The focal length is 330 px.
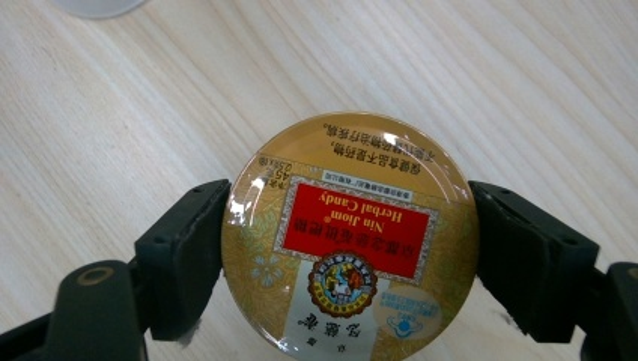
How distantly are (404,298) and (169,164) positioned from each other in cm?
11.2

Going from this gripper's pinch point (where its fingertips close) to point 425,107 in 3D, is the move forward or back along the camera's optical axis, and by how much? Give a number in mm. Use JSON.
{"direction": "forward", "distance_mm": 39}

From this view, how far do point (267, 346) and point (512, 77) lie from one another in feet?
0.548

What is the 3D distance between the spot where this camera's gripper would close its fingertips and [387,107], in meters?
0.059

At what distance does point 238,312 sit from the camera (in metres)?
0.140

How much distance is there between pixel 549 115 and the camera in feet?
0.509

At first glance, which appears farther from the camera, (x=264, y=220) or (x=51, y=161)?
(x=51, y=161)

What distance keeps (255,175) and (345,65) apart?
0.307 feet

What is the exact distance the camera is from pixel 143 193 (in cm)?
14.0

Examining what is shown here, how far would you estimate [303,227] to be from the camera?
2.99 inches

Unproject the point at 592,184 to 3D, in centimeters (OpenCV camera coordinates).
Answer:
(13.1, 0.2, 15.5)

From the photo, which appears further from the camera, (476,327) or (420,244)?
(476,327)

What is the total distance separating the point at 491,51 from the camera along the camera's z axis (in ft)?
0.508

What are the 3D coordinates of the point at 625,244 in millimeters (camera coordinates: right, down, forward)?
(145, 31, 154)

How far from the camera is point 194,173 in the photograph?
0.142 meters

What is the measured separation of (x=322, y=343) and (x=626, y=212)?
16.7cm

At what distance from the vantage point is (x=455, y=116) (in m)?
0.152

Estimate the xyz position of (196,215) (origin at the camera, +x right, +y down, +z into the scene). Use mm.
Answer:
(-27, 8, 72)

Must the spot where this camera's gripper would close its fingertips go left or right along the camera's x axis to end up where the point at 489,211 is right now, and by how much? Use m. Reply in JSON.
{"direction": "right", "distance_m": 0.032}

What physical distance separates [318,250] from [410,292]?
0.024 m

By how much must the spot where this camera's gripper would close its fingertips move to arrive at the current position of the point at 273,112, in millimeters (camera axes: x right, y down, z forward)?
(-29, -37, 33)

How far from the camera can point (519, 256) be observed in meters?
0.069

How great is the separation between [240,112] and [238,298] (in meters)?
0.090

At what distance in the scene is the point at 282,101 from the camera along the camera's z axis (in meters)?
0.146

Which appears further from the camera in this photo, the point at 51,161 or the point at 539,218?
the point at 51,161
